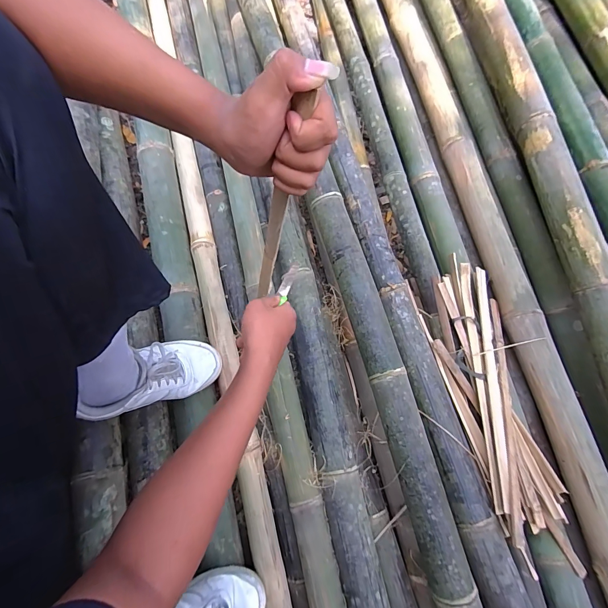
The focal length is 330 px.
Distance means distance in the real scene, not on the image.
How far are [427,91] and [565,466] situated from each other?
1.073 m

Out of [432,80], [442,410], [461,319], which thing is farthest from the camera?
[432,80]

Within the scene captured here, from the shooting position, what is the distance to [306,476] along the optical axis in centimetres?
59.1

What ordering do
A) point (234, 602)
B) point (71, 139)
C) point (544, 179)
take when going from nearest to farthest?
point (71, 139) < point (234, 602) < point (544, 179)

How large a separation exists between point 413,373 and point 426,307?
181 mm

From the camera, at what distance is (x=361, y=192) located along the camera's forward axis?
0.834 meters

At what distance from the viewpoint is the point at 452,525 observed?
558mm

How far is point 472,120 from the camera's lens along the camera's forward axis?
104.5 cm

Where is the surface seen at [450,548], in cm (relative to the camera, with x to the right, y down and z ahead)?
(23.9, 39.9, 54.6)

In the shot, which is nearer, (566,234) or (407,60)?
(566,234)

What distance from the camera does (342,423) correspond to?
626mm

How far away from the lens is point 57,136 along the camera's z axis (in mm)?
242

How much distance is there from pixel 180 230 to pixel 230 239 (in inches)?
4.51

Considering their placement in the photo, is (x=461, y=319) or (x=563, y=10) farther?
(x=563, y=10)

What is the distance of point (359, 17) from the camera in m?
1.198

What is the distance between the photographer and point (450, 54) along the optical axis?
1.123 metres

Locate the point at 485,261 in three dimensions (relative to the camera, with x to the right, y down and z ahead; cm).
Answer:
(47.0, -11.1, 86.7)

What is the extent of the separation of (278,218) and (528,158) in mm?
829

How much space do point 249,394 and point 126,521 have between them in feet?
0.537

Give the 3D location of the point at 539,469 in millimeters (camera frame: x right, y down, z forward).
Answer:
(458, 321, 649)

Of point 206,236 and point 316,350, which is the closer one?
point 316,350

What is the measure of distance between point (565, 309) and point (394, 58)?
89.6cm

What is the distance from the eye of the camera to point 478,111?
1.039 meters
